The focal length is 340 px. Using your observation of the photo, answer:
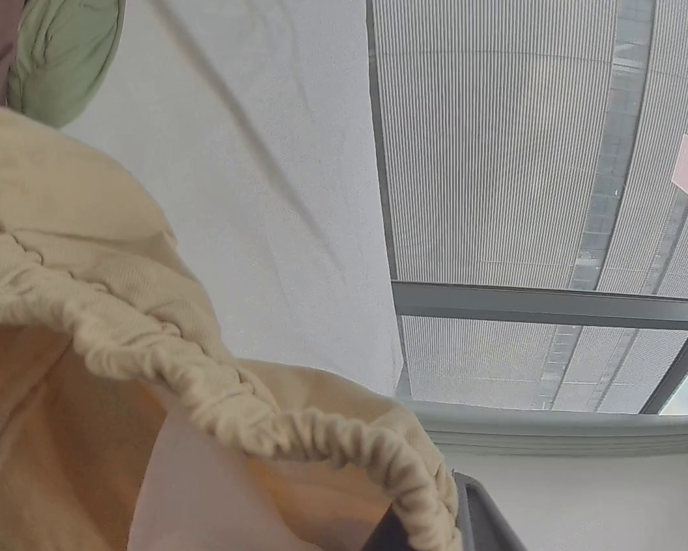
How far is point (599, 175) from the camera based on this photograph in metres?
0.966

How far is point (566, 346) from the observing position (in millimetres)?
1318

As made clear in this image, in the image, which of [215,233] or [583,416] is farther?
[583,416]

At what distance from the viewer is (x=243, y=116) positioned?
47.3 centimetres

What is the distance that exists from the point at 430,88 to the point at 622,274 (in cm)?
111.5

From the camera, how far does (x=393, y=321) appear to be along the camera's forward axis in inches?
58.56

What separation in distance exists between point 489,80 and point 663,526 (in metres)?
2.554

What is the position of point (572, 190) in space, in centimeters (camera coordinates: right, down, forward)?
(82.0, -33.6, 104.1)

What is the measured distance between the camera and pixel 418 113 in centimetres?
109.6

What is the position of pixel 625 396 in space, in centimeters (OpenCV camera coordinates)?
(152.3, 67.3, 136.6)

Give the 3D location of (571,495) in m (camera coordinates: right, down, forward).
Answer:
(1.295, 1.334, 1.459)

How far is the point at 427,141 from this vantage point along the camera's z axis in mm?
1144

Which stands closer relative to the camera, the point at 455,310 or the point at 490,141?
the point at 490,141

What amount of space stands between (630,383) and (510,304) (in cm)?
90.3

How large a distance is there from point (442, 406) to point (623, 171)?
4.884ft

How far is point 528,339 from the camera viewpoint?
4.478ft

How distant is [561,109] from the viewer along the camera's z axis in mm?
900

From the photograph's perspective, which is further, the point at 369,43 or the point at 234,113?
the point at 369,43

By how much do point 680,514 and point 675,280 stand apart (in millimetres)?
1564

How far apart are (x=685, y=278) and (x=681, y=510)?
155.4 centimetres

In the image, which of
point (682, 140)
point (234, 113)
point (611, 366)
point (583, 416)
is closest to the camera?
point (234, 113)

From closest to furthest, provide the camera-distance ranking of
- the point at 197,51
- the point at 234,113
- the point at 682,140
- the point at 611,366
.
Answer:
the point at 197,51
the point at 234,113
the point at 682,140
the point at 611,366

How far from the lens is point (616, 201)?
987 millimetres
